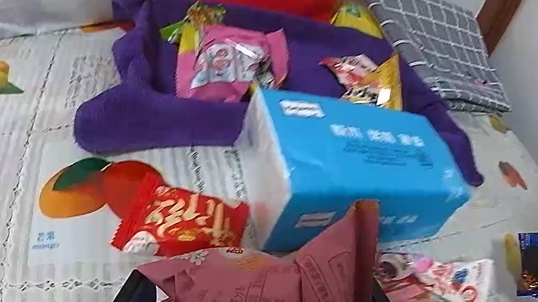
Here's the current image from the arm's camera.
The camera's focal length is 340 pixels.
<question>Which of the purple towel or the grey checked cloth is the shorter distance from the camera?</question>
<answer>The purple towel</answer>
<question>Estimate the actual length of the pink packet near column 231, row 57. Report lengths in cm. Round it.</question>
<answer>9 centimeters</answer>
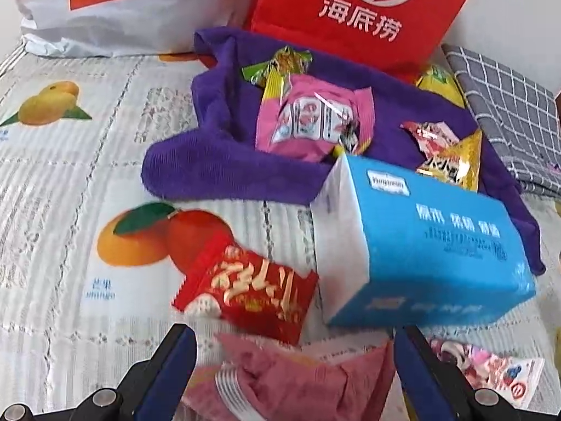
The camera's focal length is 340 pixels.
<question>Which of the red snack packet near column 235, row 285 or the purple towel is the shorter distance from the camera?</question>
<answer>The red snack packet</answer>
<question>Estimate the actual length of the red snack packet near column 235, row 285. Report lengths in cm. Round it.</question>
<answer>7 centimeters</answer>
